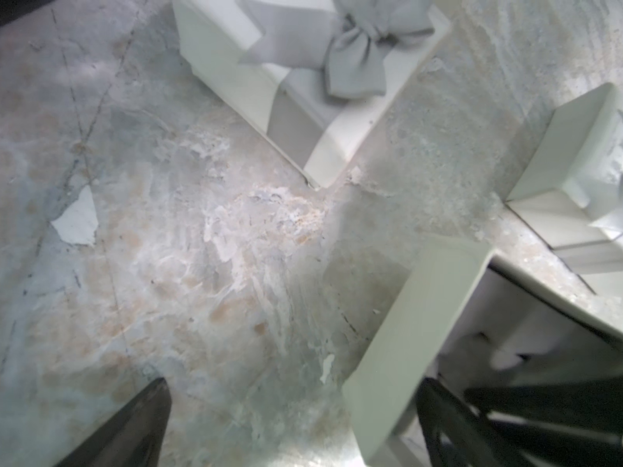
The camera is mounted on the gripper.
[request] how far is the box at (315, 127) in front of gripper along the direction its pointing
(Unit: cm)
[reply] About 2.8 cm
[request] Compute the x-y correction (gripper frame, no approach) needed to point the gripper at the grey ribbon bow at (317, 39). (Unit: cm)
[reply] 0.8 cm to the right / 10.3 cm up
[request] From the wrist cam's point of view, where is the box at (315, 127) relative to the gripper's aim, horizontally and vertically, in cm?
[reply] 0.7 cm to the right / 8.0 cm up
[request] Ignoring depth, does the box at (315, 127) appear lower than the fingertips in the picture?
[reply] No
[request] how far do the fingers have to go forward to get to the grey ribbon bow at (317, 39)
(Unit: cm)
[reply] About 4.1 cm
